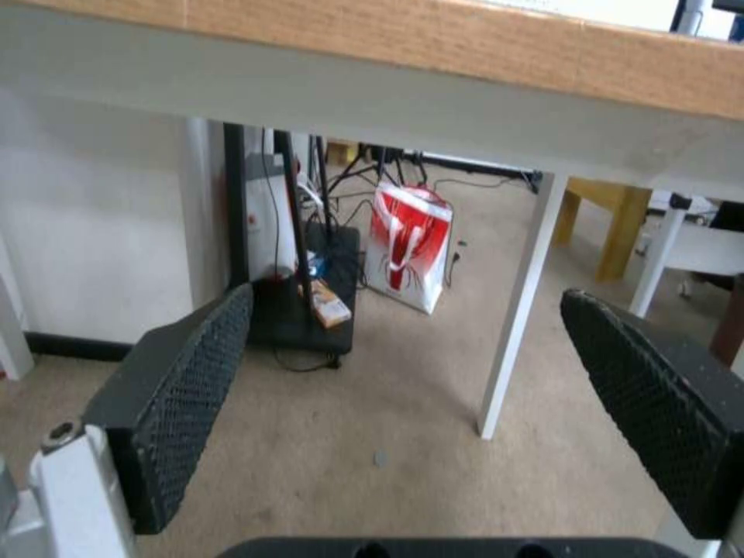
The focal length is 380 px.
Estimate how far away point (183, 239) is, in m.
0.901
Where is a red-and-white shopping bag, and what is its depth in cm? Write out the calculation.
Location: (411, 219)
Opposite edges: (368, 242), (446, 253)
Apparent size = √((446 - 368)² + (253 - 242)²) = 79 px
Real size ≈ 28.7 cm
Depth = focal length · real size / apparent size = 380 · 28.7 / 79 = 138.1 cm
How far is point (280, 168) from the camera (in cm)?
114.8
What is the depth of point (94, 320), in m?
0.984
